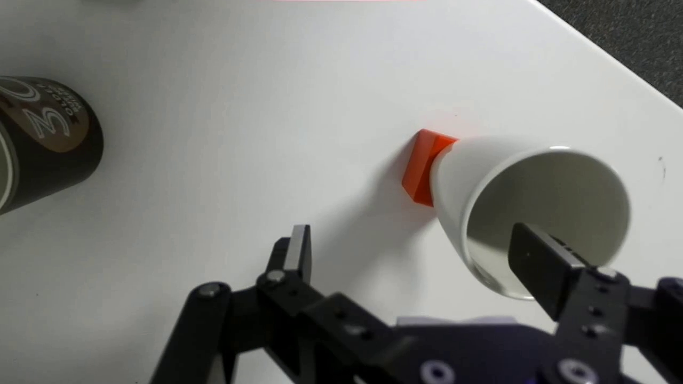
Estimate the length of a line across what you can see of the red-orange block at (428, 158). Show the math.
True size ≈ 5.0 cm
Edge pixels: (414, 200), (438, 134)
Size in the image = √((438 − 414)² + (200 − 134)²) = 70 px
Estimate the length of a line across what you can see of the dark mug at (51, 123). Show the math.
True size ≈ 8.4 cm
Edge pixels: (51, 80), (51, 193)
Size in the image = 193 − 80 = 113 px
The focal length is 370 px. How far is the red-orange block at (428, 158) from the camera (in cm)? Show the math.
Distance = focal length × true size / size in the image = 370 × 5.0 / 70 = 26.4 cm
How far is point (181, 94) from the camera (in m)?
0.286
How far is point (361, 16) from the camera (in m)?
0.272
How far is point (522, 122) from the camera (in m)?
0.293
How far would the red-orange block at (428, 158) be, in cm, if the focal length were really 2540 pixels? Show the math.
Distance = focal length × true size / size in the image = 2540 × 5.0 / 70 = 181.4 cm
